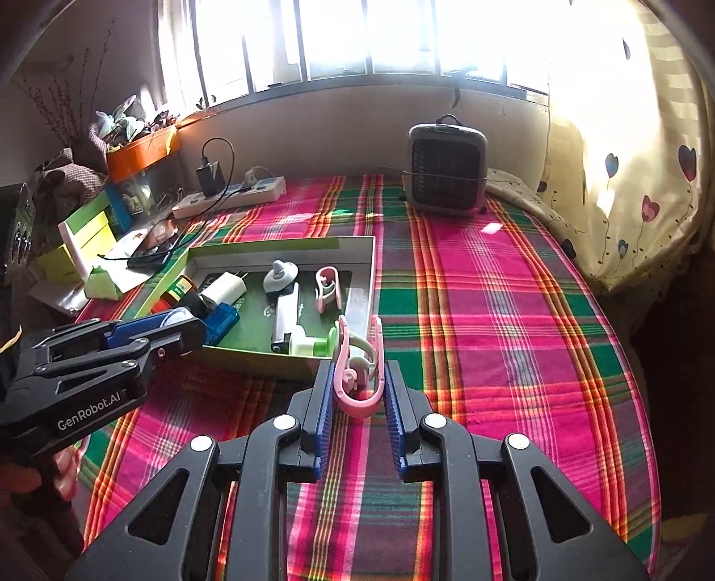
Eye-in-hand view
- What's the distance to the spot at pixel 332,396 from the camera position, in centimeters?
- Somewhere near 10cm.
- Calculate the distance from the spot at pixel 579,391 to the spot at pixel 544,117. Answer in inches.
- About 21in, straight-line.
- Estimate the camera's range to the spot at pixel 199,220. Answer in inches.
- Depth: 18in.
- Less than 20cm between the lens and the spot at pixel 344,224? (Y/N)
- N.
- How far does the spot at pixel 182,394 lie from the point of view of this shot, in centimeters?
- Roughly 19cm.
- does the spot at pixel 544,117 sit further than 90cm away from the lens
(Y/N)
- N.
